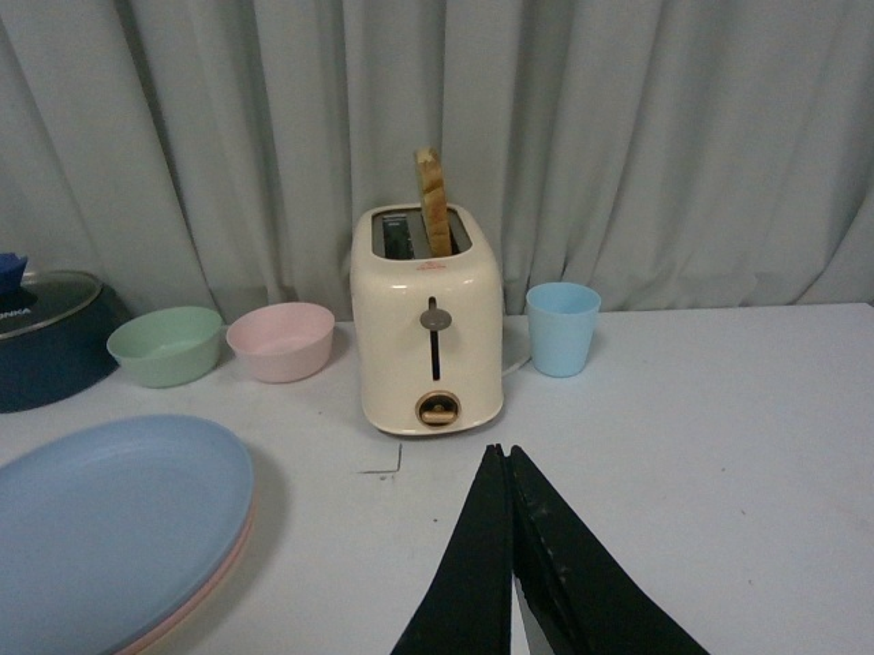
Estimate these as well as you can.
Prompt: From which side should air be blown at the blue plate near 123,512 to move it toward the photo's middle, right or left?
Response: Left.

Prompt: If this photo were rotated 360 degrees, which side would the dark pot near 59,319 be on, left or right?
Response: Left.

